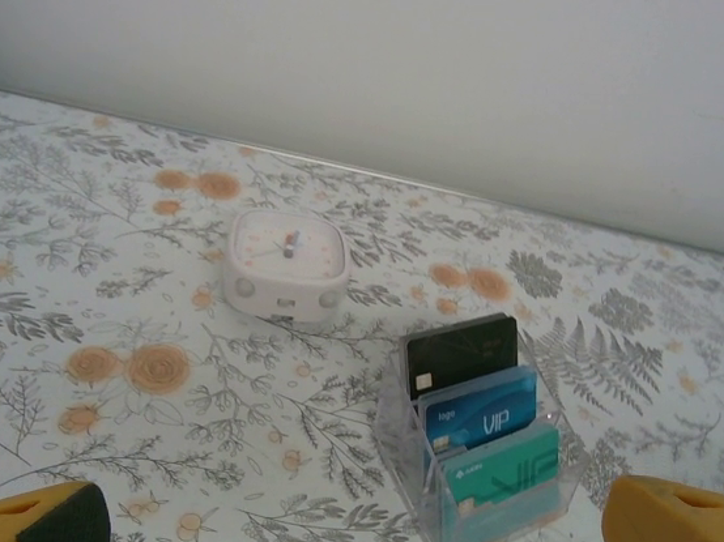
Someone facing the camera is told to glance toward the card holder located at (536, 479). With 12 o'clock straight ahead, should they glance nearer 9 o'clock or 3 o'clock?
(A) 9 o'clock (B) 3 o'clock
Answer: (A) 9 o'clock
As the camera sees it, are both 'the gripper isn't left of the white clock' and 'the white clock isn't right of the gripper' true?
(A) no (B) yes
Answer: (B) yes
